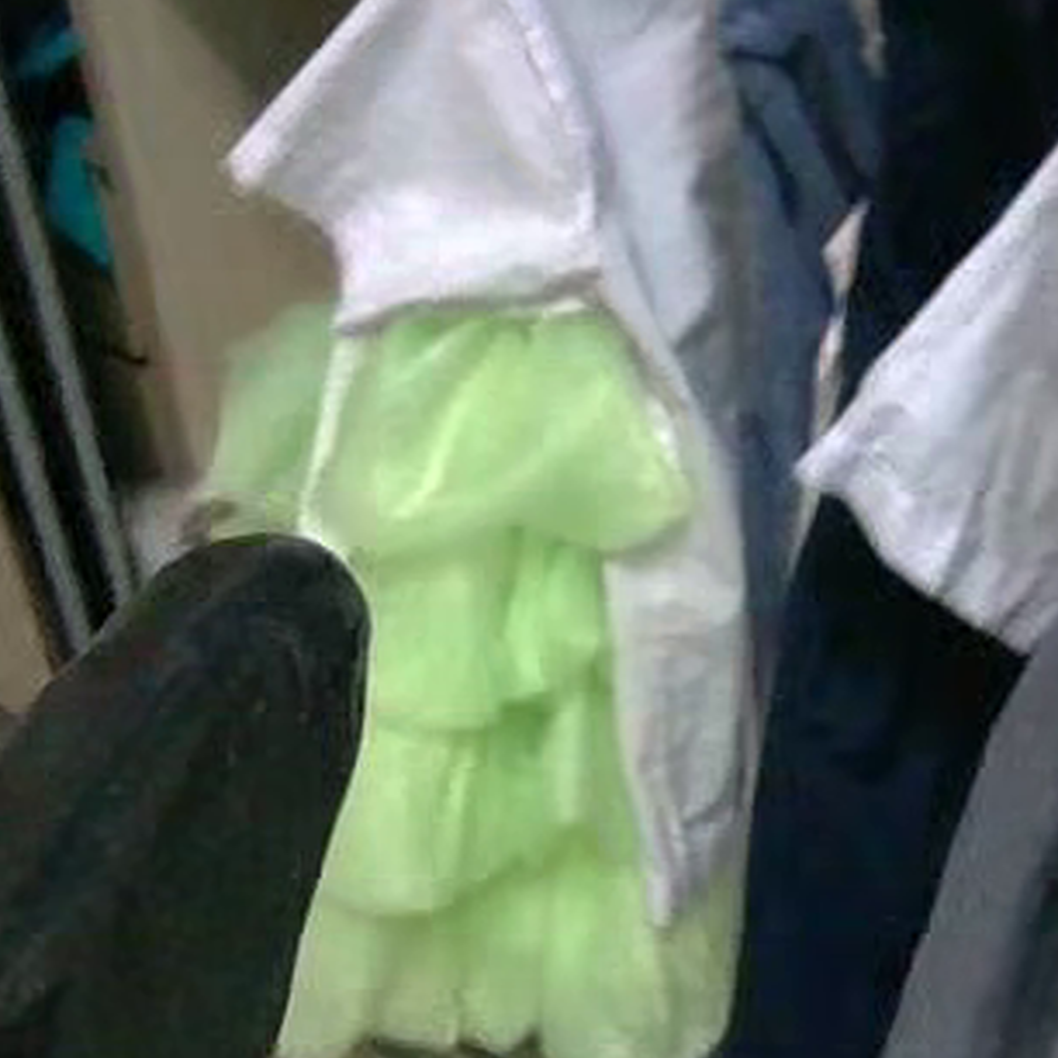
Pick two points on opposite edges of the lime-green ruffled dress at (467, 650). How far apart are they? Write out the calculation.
Physical size ≈ 36.6 cm
Endpoints: (428, 315), (515, 1046)
Size in pixels = √((515 − 428)² + (1046 − 315)²) = 736 px
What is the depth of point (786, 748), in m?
0.62
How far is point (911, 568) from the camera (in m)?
0.48
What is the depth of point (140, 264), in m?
0.87
